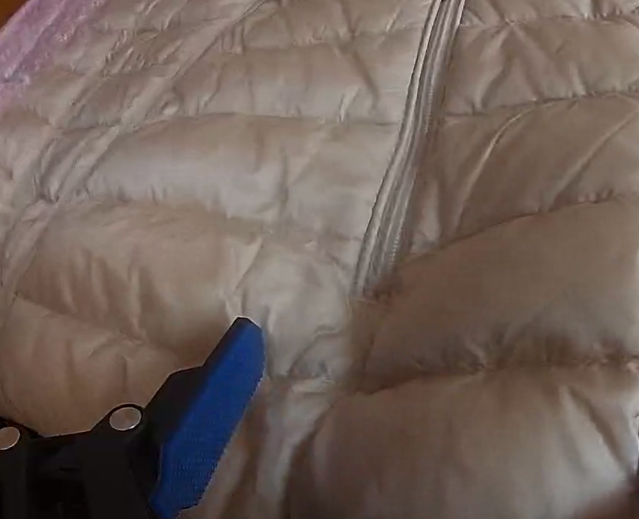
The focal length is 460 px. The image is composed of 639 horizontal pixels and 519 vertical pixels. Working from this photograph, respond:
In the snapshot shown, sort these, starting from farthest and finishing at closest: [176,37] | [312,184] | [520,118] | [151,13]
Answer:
[151,13], [176,37], [312,184], [520,118]

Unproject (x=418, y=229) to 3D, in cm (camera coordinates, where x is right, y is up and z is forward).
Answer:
(2.9, 0.9, 13.6)

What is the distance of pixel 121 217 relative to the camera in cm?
15.8

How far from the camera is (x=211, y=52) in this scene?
21.5 centimetres

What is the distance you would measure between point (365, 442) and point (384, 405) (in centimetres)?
1.0

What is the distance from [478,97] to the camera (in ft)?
0.464

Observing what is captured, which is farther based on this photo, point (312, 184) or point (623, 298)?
point (312, 184)

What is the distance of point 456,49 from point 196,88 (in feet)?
0.378

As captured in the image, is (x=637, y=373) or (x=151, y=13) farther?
(x=151, y=13)

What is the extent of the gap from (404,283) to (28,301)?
0.144m

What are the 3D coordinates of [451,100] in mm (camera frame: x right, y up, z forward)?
(44, 54, 146)

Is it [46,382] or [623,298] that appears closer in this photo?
[623,298]

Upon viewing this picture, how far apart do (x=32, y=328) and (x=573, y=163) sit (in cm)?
18.9

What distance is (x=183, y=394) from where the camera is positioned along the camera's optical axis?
8.8 centimetres

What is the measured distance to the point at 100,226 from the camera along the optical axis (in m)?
0.157

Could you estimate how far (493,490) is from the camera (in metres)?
0.072

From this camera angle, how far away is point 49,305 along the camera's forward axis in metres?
0.152

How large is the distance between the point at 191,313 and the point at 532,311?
3.67 inches

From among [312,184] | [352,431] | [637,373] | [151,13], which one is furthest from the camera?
[151,13]

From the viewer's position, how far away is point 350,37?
0.178 m

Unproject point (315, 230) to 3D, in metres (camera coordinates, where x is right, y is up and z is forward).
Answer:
(-0.001, 0.009, 0.146)

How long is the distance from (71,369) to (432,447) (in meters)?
0.113

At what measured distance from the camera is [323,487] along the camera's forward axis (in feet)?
0.304
